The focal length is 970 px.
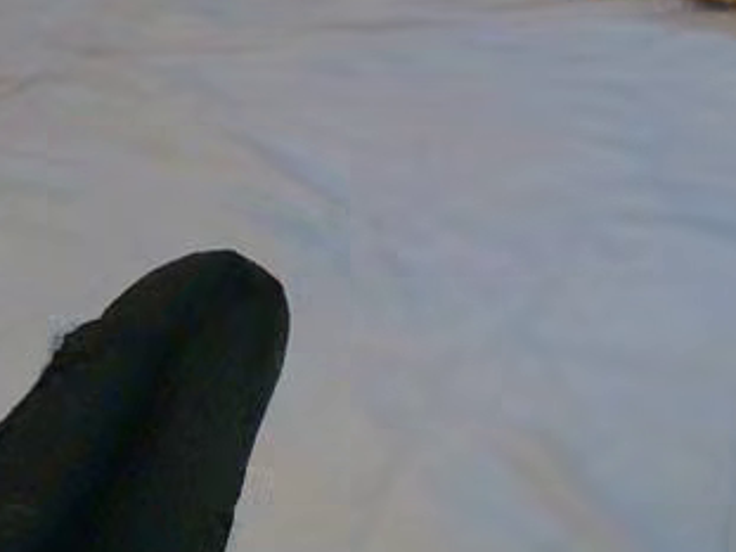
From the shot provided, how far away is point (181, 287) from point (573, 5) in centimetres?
51.5

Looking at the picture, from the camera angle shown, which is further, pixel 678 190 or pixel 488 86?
pixel 488 86

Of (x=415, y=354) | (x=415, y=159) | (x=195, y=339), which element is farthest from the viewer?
(x=415, y=159)

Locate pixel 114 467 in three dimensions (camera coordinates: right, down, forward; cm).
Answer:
(-1.7, 1.3, 6.9)

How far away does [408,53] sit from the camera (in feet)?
1.90

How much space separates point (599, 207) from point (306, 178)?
0.16 meters

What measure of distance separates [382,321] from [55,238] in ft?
0.68

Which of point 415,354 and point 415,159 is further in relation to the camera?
point 415,159

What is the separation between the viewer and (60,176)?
1.888 ft

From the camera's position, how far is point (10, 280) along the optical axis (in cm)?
50.1

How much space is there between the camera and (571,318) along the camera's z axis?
369mm

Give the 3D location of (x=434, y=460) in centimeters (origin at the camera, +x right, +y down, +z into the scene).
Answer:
(2.3, 6.4, 33.9)

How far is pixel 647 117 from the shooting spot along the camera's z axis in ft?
1.49

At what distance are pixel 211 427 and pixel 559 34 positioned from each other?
1.632 feet

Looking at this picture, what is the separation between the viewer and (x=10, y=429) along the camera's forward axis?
73 mm

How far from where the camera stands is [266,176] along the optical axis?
0.51m

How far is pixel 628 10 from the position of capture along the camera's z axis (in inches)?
21.23

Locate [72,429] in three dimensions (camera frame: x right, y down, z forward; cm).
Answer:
(-2.0, 1.1, 7.2)

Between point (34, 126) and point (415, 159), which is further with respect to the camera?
point (34, 126)

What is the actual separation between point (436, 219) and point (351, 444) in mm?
128

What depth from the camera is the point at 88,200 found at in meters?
0.54

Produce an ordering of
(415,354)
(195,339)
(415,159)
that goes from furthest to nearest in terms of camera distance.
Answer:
(415,159) → (415,354) → (195,339)

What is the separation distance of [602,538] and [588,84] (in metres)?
0.27
